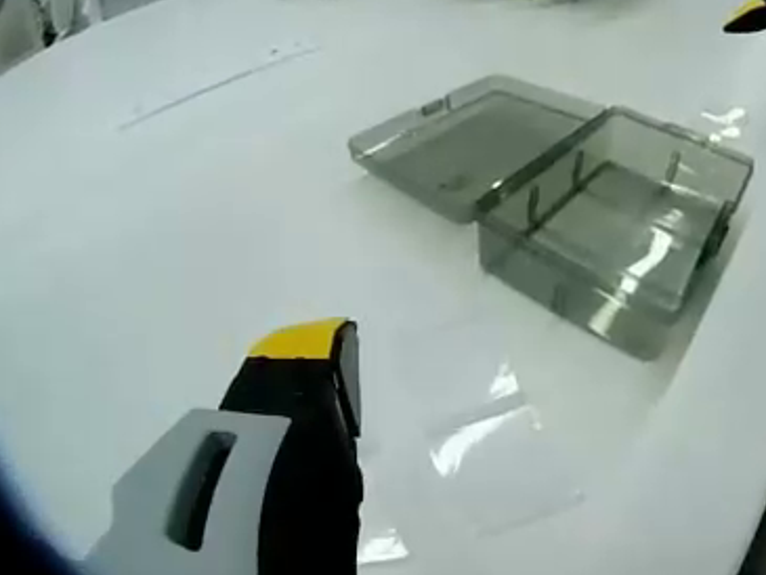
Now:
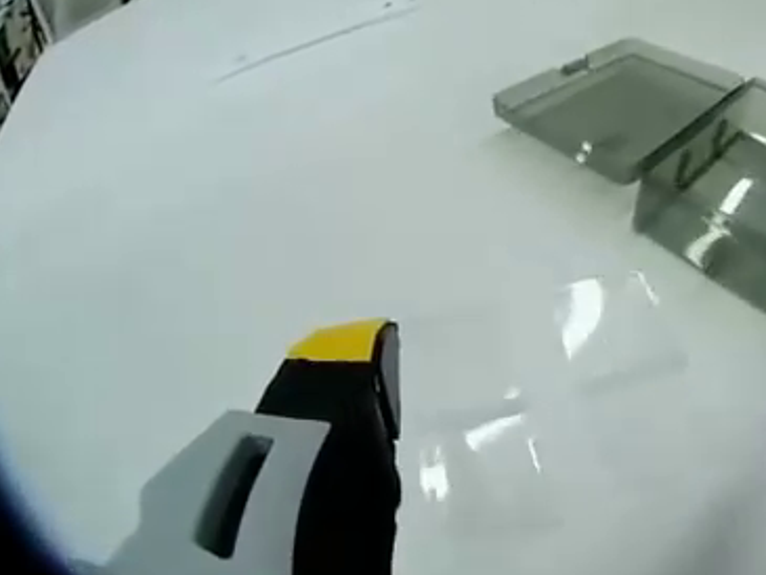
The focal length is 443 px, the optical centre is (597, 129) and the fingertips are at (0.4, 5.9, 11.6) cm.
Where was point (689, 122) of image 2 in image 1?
[535, 157]
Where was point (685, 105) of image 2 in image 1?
[540, 140]
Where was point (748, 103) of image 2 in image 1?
[610, 132]
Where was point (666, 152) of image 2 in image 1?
[509, 189]
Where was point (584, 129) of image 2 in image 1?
[432, 170]
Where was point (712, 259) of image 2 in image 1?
[564, 295]
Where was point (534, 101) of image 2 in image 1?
[390, 144]
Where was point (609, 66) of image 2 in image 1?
[472, 104]
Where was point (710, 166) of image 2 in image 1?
[569, 200]
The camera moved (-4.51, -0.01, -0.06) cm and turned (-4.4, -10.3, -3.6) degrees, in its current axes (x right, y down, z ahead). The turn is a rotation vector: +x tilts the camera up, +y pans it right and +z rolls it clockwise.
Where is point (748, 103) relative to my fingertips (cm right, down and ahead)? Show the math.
Same point in image 1: (610, 132)
Lens distortion: too large to triangulate
Estimated depth: about 32.7 cm
Right of the camera: about 11.6 cm
Down from the camera: about -2.0 cm
From the fingertips = (right, down, depth) - fingertips = (11.6, -2.0, 32.7) - (0.4, 5.9, 11.6) = (11.2, -7.9, 21.1) cm
Would closing now pinch that exact spot? no
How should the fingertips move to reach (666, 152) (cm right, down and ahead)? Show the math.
Same point in image 1: (509, 189)
Lens distortion: small
Corrected for the turn = (509, 189) rotated by (4.4, 10.3, 3.6) degrees = (588, 151)
Parallax in x = 588 - 666 = -78 px
Pixels from centre = 588 - 597 = -9 px
Depth = (focal length * move right - pixels from centre * move ahead) / parallax = (443 * (-4.51) - (-9) * (-0.06)) / (-78) = (-1997.93 - 0.54) / (-78) = -1998.47 / (-78) = 25.6 cm
Right of the camera = (x - centre x) * depth / focal length = (666 - 597) * 25.6 / 443 = 4.0 cm
Down from the camera = (y - centre y) * depth / focal length = (152 - 129) * 25.6 / 443 = 1.3 cm
From the fingertips = (right, down, depth) - fingertips = (4.0, 1.3, 25.6) - (0.4, 5.9, 11.6) = (3.6, -4.6, 14.0) cm
Would closing now pinch that exact spot? no
